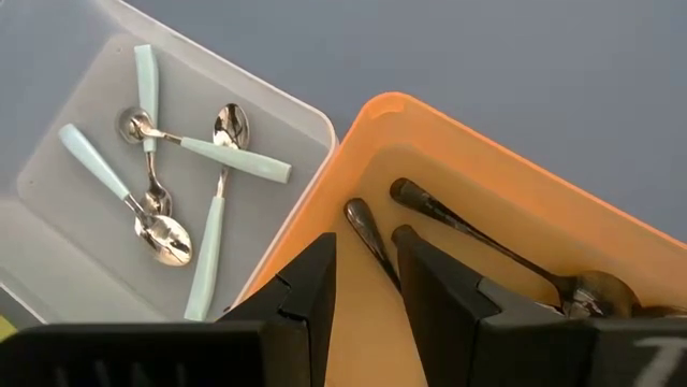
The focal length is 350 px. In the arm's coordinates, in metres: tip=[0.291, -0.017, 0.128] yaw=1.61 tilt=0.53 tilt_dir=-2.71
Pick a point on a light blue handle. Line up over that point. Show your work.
Light blue handle: at (72, 138)
Spot straight below the gripper: (401, 245)
Error right in the image ≈ -0.259 m
Error up in the image ≈ 0.083 m
Image right, in the arm's axes = (cos(yaw), sin(yaw)) = (cos(1.61), sin(1.61)) = (-0.039, 0.999)
Image up, in the arm's axes = (-sin(yaw), cos(yaw)) = (-0.999, -0.039)
Move = error right × image right + error up × image up = -0.259 × (-0.039, 0.999) + 0.083 × (-0.999, -0.039) = (-0.073, -0.262) m
New position = tip + move = (0.291, -0.017) + (-0.073, -0.262) = (0.218, -0.279) m
Distance to move = √((-0.073)² + (-0.262)²) = 0.272 m
Lined up to begin with (within 0.02 m)? 0.272 ≥ 0.02, so no
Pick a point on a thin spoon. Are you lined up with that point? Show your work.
Thin spoon: at (261, 166)
Spot straight below the gripper: (401, 245)
Error right in the image ≈ -0.097 m
Error up in the image ≈ 0.056 m
Image right, in the arm's axes = (cos(yaw), sin(yaw)) = (cos(1.61), sin(1.61)) = (-0.039, 0.999)
Image up, in the arm's axes = (-sin(yaw), cos(yaw)) = (-0.999, -0.039)
Move = error right × image right + error up × image up = -0.097 × (-0.039, 0.999) + 0.056 × (-0.999, -0.039) = (-0.052, -0.099) m
New position = tip + move = (0.291, -0.017) + (-0.052, -0.099) = (0.239, -0.116) m
Distance to move = √((-0.052)² + (-0.099)²) = 0.112 m
Lined up (within 0.02 m)? 0.112 ≥ 0.02, so no
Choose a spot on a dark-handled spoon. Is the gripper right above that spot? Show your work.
Dark-handled spoon: at (356, 209)
Spot straight below the gripper: (401, 245)
Error right in the image ≈ -0.029 m
Error up in the image ≈ 0.024 m
Image right, in the arm's axes = (cos(yaw), sin(yaw)) = (cos(1.61), sin(1.61)) = (-0.039, 0.999)
Image up, in the arm's axes = (-sin(yaw), cos(yaw)) = (-0.999, -0.039)
Move = error right × image right + error up × image up = -0.029 × (-0.039, 0.999) + 0.024 × (-0.999, -0.039) = (-0.023, -0.030) m
New position = tip + move = (0.291, -0.017) + (-0.023, -0.030) = (0.268, -0.047) m
Distance to move = √((-0.023)² + (-0.030)²) = 0.038 m
Lined up (within 0.02 m)? 0.038 ≥ 0.02, so no
